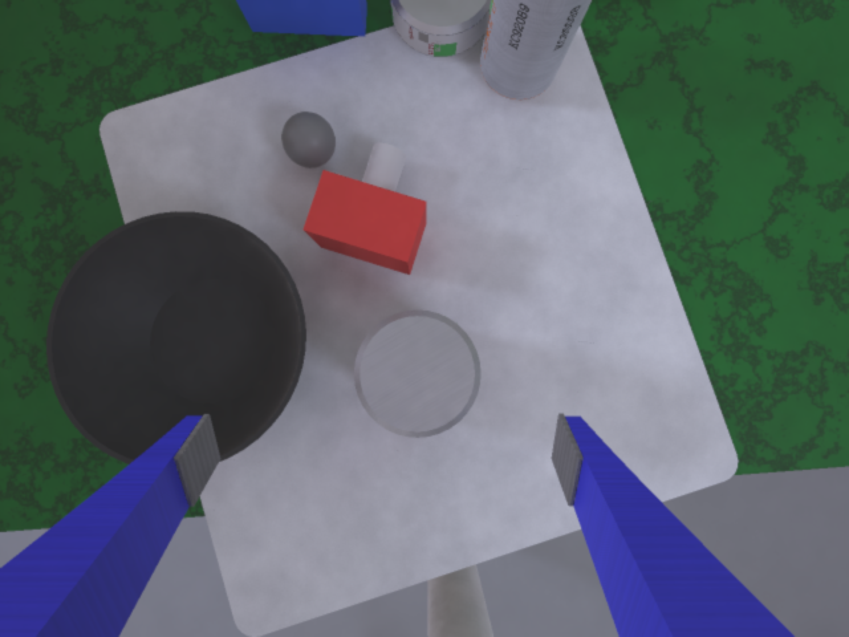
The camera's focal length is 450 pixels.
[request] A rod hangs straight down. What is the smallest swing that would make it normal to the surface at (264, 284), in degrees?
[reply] 50°
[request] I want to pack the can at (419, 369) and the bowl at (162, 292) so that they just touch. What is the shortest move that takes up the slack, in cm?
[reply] 4.2 cm
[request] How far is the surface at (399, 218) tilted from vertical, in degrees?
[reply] 90°
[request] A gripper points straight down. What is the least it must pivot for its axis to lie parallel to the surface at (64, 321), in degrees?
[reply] 19°
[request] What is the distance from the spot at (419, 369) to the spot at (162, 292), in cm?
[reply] 23.7 cm
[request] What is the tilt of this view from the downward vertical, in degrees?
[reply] 4°
